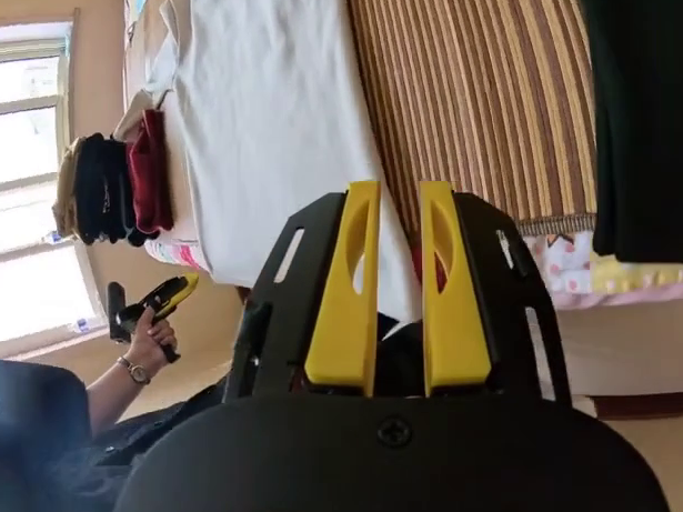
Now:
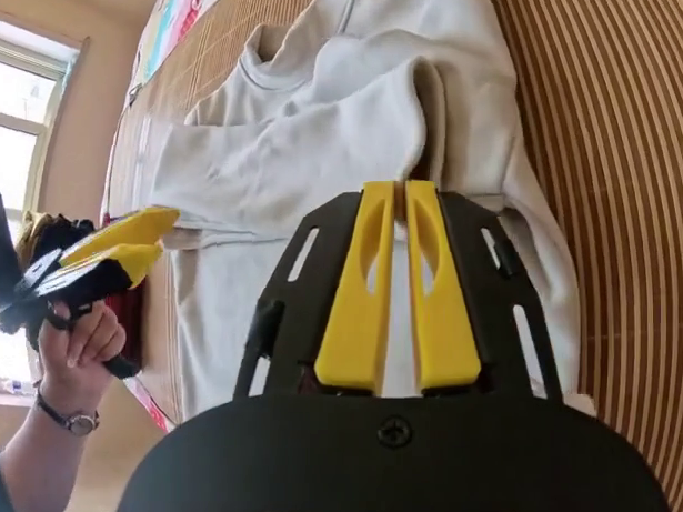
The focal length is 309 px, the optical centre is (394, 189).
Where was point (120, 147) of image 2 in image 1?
[130, 75]
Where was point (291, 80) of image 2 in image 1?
out of view
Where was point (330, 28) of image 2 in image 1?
out of view
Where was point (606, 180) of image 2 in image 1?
out of view
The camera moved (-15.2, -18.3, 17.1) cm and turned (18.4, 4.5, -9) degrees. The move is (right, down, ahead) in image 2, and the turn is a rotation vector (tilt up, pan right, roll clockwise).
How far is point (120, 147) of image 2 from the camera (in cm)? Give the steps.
In image 1: (130, 75)
Lens distortion: too large to triangulate
Estimated depth ≈ 83.4 cm
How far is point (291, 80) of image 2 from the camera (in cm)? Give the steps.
In image 1: out of view, so can't triangulate
Estimated depth ≈ 31.9 cm
